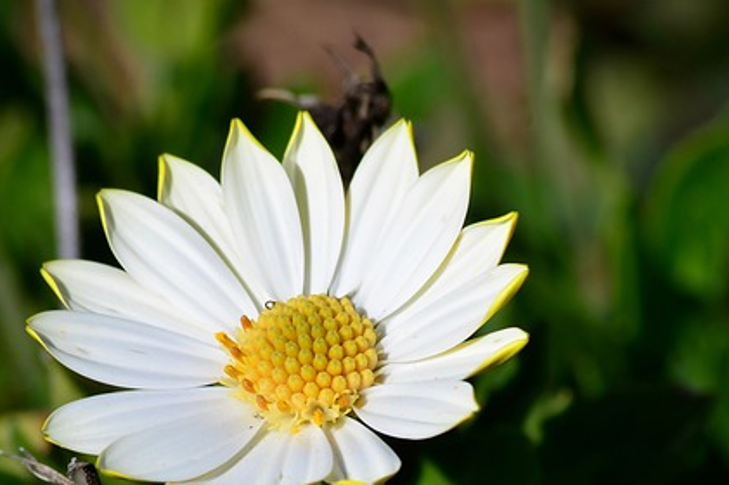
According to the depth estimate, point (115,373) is 0.214 metres from the camera.
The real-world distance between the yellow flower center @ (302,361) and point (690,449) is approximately 0.068 metres.
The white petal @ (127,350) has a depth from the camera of 0.217 metres.
